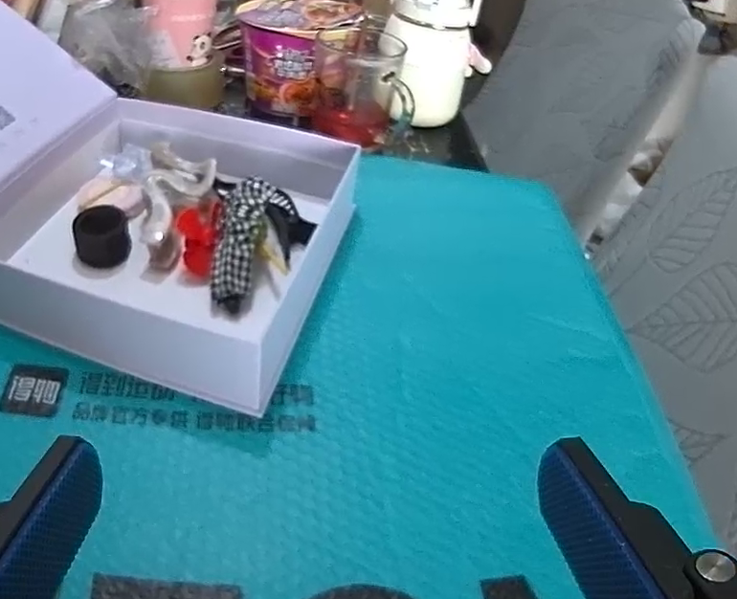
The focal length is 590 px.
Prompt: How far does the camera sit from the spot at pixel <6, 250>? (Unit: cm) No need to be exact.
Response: about 36 centimeters

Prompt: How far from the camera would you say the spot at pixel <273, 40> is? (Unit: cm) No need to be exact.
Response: about 54 centimeters

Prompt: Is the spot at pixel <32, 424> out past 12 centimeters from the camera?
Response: yes

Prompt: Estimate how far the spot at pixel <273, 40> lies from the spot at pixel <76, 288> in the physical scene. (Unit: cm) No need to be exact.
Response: about 36 centimeters

